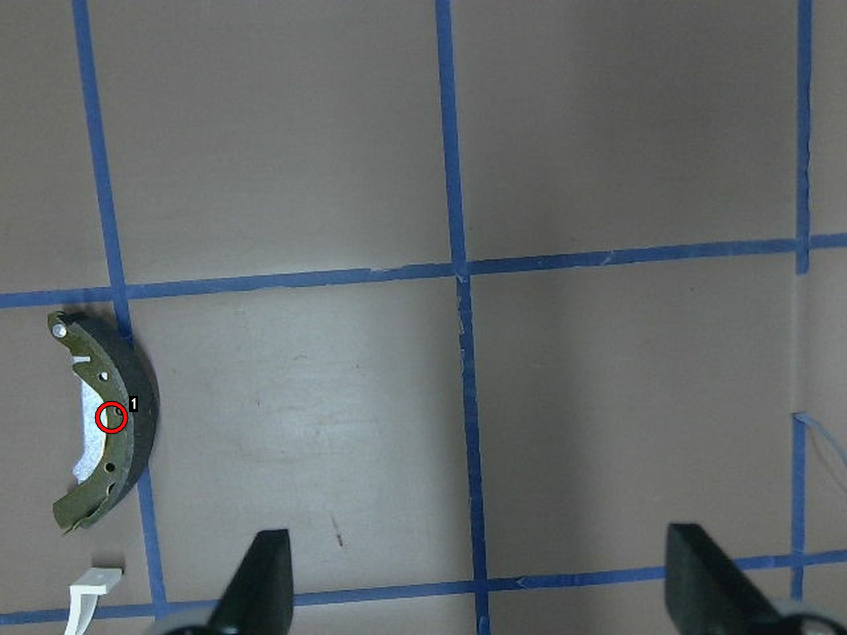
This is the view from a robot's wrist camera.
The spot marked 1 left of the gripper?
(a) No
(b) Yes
b
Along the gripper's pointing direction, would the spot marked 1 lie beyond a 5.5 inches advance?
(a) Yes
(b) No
a
